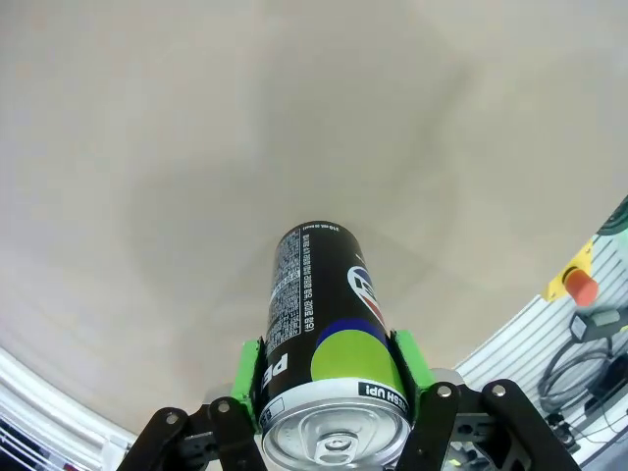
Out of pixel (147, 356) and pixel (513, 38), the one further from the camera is pixel (147, 356).
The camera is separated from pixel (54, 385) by 337 mm.
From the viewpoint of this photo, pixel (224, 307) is 276 mm away.
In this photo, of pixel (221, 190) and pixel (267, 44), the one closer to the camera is pixel (267, 44).
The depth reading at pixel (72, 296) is 270 mm.
